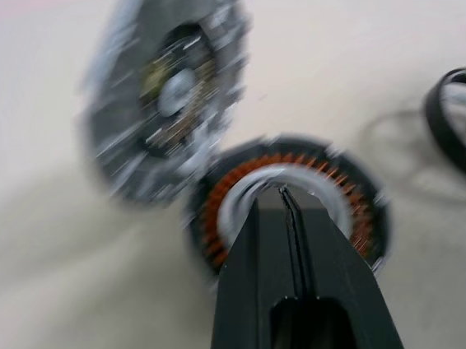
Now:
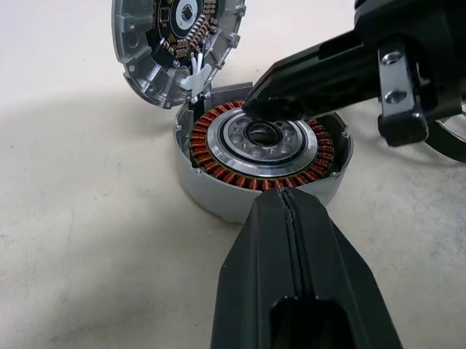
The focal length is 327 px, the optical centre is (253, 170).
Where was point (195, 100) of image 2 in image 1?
[200, 176]
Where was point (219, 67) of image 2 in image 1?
[226, 126]
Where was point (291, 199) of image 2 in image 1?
on the gripper
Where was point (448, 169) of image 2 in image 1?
out of view
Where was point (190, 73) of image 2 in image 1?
[193, 151]
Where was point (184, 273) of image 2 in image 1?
out of view
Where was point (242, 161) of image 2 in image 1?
hidden
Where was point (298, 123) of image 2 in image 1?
[323, 186]
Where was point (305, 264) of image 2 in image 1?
on the gripper
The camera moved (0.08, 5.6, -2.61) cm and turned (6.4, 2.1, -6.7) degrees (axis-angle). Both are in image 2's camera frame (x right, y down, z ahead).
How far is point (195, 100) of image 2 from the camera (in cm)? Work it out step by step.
Same point in image 1: (200, 176)
Lens distortion: small
With the camera's turn undone = (200, 176) rotated by (-6.4, -2.1, 6.7) degrees = (185, 206)
Parallax in y = 206 - 100 = 106 px
Pixels from centre = 206 - 170 = 36 px
Depth = (focal length * move down - pixels from centre * move ahead) / parallax = (327 * 5.6 - 36 * (-2.61)) / 106 = (1831.2 - (-93.96)) / 106 = 1925.16 / 106 = 18.2 cm
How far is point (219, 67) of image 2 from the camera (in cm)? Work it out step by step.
Same point in image 1: (226, 126)
Lens distortion: small
With the camera's turn undone = (226, 126) rotated by (-6.4, -2.1, 6.7) degrees = (217, 159)
Parallax in y = 159 - 67 = 92 px
Pixels from centre = 159 - 170 = -11 px
Depth = (focal length * move down - pixels from centre * move ahead) / parallax = (327 * 5.6 - (-11) * (-2.61)) / 92 = (1831.2 - 28.71) / 92 = 1802.49 / 92 = 19.6 cm
